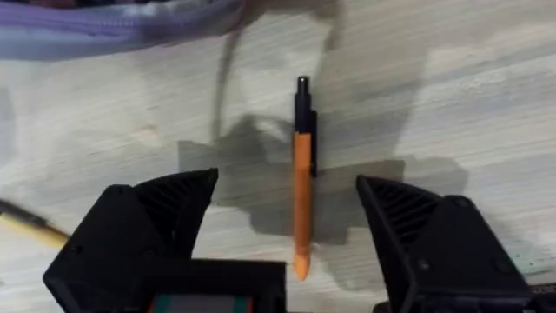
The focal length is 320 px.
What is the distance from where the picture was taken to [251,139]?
20.7 cm

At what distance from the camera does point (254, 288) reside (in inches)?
4.30

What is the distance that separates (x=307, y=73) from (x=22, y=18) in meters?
0.13

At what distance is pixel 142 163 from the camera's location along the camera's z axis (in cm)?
22.2

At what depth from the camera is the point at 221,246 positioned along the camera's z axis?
24.2cm

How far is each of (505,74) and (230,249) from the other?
21.1cm

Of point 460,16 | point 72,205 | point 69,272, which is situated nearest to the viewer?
point 69,272

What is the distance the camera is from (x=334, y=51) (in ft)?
0.60

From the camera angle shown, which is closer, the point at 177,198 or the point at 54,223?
the point at 177,198

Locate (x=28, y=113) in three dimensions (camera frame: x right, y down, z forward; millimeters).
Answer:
(-174, -26, 217)

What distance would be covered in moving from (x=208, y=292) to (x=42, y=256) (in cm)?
23.3

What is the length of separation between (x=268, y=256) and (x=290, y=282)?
2.8 centimetres

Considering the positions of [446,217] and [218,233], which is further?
[218,233]

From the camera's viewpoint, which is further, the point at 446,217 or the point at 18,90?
the point at 18,90

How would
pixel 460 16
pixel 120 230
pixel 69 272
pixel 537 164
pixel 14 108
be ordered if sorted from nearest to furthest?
pixel 69 272 → pixel 120 230 → pixel 460 16 → pixel 537 164 → pixel 14 108

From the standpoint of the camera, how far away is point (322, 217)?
223 millimetres

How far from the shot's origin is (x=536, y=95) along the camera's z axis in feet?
0.59

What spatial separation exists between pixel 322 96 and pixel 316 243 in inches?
4.25

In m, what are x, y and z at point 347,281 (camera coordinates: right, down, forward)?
(0.050, 0.098, 0.242)

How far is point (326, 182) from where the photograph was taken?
0.21m

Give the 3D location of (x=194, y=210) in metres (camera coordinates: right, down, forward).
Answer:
(-0.048, 0.032, 0.174)

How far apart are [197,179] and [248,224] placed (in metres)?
0.06

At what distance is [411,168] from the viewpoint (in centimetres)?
20.3
